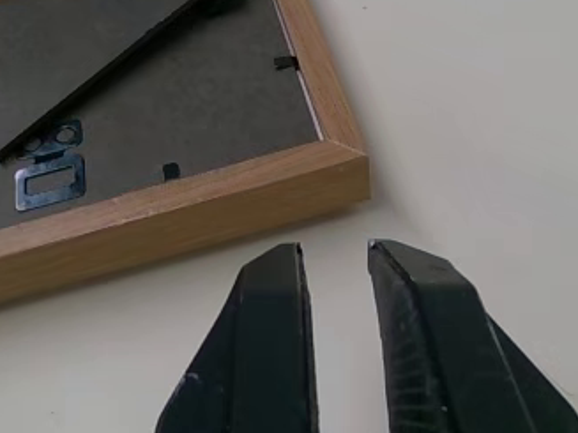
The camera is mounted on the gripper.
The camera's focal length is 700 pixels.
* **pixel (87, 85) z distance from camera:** 0.202 m
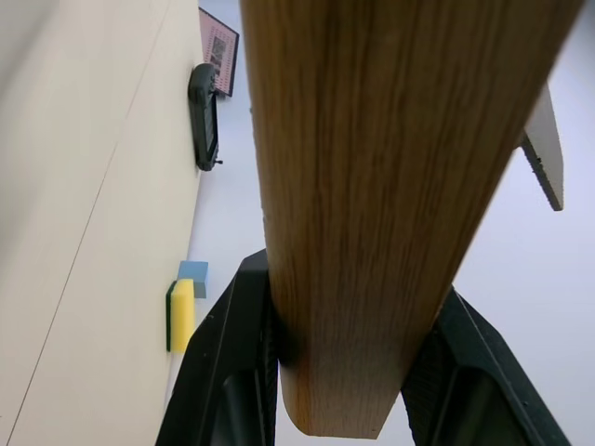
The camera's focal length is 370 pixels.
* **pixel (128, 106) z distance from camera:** 0.335 m
